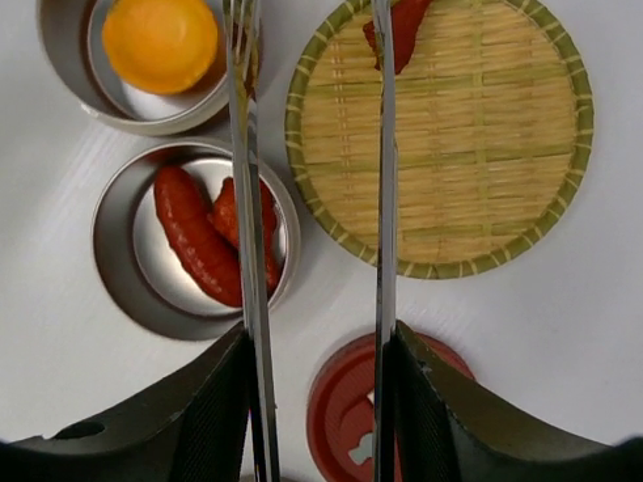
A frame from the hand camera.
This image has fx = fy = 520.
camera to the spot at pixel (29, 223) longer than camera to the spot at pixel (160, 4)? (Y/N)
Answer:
Y.
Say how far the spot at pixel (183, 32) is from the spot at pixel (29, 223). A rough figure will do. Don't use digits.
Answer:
Sixteen centimetres.
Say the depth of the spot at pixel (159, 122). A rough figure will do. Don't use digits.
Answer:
Twenty-seven centimetres.
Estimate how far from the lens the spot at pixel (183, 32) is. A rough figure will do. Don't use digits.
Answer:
Twenty-nine centimetres.
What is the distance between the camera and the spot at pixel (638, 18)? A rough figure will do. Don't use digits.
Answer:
Thirty-one centimetres.
